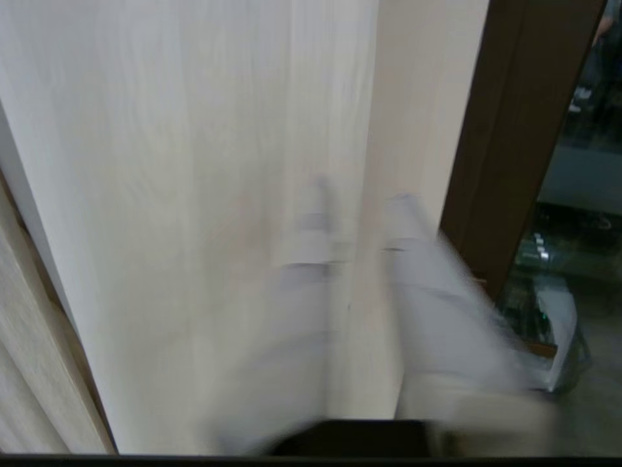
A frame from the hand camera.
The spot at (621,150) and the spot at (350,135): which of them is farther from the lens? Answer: The more distant is the spot at (621,150).
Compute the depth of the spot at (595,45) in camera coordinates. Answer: 398 millimetres, roughly.
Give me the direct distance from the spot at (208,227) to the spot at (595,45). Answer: That's roughly 410 millimetres.
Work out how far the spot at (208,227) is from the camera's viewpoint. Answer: 392 millimetres.
